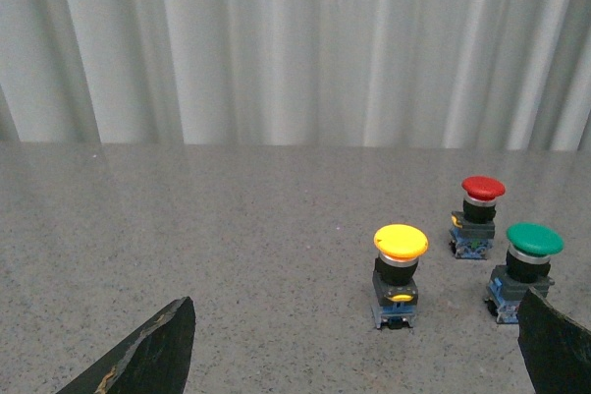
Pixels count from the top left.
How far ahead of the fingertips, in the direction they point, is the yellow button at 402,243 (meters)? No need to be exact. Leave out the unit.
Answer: 0.16
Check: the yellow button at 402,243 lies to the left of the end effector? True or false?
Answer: False.
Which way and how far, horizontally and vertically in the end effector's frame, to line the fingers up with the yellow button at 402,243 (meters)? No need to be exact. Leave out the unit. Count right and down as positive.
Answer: (0.05, 0.08)
